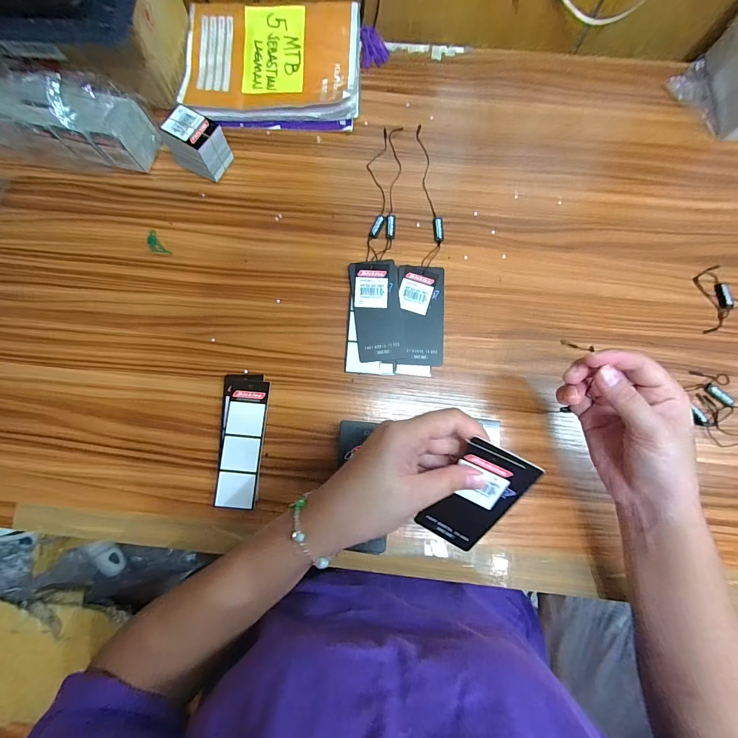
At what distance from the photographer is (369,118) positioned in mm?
420

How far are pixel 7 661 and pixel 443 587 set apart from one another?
0.40 meters

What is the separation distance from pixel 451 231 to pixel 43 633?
0.56 metres

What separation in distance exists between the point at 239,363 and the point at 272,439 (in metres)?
0.09

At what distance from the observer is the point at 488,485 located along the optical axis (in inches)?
9.77

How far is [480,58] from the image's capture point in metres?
0.44

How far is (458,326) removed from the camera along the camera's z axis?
0.37 meters

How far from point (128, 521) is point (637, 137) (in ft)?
2.28

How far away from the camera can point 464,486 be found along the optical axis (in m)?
0.24

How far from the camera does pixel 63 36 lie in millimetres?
318

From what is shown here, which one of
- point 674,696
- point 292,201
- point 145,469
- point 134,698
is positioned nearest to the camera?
point 134,698

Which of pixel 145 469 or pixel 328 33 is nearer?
pixel 145 469

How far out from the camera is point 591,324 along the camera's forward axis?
38.0cm

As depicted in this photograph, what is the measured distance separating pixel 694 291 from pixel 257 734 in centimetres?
53.2

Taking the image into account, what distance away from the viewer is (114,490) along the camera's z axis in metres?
0.34

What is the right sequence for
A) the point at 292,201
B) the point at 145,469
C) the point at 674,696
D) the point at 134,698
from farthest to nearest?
the point at 292,201 > the point at 145,469 > the point at 674,696 > the point at 134,698

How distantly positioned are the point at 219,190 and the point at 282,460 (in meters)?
0.32

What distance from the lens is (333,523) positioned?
22.4 centimetres

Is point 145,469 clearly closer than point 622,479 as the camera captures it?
No

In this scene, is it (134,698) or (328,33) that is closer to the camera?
(134,698)

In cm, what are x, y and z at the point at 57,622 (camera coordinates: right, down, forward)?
(-28.6, 23.3, 31.7)

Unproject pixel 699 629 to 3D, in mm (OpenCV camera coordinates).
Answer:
(232, 183, 255)

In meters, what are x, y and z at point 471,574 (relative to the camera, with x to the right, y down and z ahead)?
(0.095, 0.192, 0.333)
